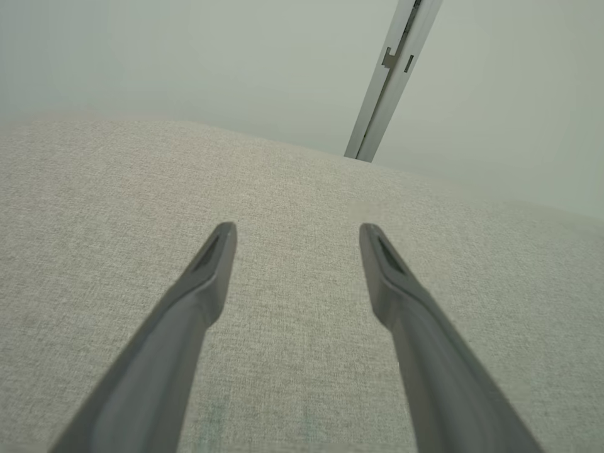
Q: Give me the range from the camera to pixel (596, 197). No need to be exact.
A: 88 cm.
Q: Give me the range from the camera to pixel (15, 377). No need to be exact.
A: 14 cm.
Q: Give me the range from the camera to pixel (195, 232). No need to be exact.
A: 24 cm.
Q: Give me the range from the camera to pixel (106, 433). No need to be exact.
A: 5 cm.
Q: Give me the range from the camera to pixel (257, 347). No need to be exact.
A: 19 cm.
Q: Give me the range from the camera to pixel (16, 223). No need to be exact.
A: 20 cm.
